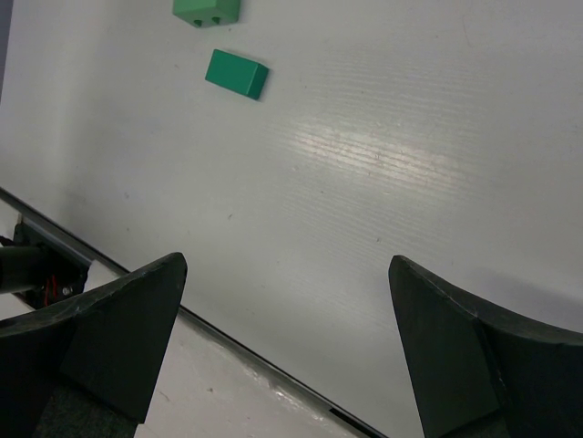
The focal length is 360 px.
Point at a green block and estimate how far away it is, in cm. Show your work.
Pixel: (235, 73)
Edge pixels: (231, 90), (242, 57)
Span in pixels = sqrt((242 - 231)^2 + (90 - 57)^2) = 35 px
Physical span: about 3.0 cm
Distance from the camera = focal length * physical span / span in pixels = 360 * 3.0 / 35 = 30.9 cm
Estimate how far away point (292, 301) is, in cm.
30.4
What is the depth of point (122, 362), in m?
0.100
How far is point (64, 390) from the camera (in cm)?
7.6
